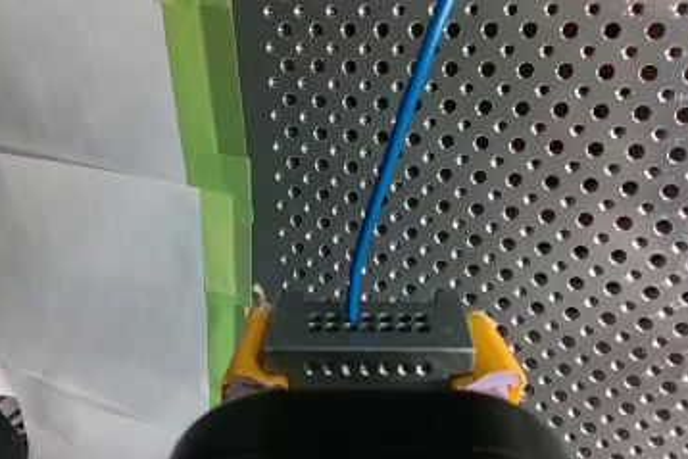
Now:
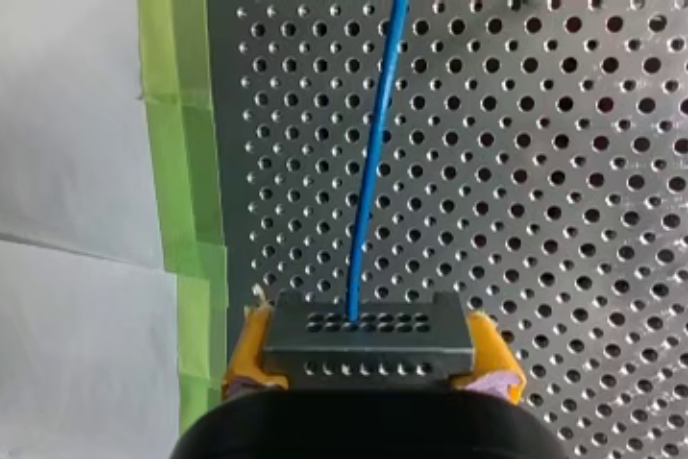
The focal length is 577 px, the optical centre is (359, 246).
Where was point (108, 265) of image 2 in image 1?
[130, 181]
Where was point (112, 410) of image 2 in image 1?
[140, 328]
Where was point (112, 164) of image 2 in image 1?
[129, 72]
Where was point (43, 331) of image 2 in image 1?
[69, 250]
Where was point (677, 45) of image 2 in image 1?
out of view
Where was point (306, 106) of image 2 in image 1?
[332, 0]
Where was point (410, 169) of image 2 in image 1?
[444, 69]
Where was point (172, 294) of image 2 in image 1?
[195, 209]
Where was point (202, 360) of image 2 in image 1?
[228, 276]
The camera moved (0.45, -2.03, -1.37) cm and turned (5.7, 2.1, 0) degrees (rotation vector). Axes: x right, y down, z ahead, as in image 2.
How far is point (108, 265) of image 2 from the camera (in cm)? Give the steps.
Same point in image 1: (130, 181)
Lens distortion: small
With the camera's turn undone = (130, 181) rotated by (-5.7, -2.1, 0) degrees = (107, 238)
Parallax in y = 238 - 265 = -27 px
Pixels from centre = 238 - 246 = -8 px
Depth = (focal length * move down - pixels from centre * move ahead) / parallax = (577 * (-2.03) - (-8) * (-1.37)) / (-27) = (-1171.31 - 10.96) / (-27) = -1182.27 / (-27) = 43.8 cm
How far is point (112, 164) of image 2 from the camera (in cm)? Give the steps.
Same point in image 1: (129, 72)
Lens distortion: small
With the camera's turn undone = (129, 72) rotated by (-5.7, -2.1, 0) degrees = (110, 131)
Parallax in y = 131 - 164 = -33 px
Pixels from centre = 131 - 246 = -115 px
Depth = (focal length * move down - pixels from centre * move ahead) / parallax = (577 * (-2.03) - (-115) * (-1.37)) / (-33) = (-1171.31 - 157.55) / (-33) = -1328.86 / (-33) = 40.3 cm
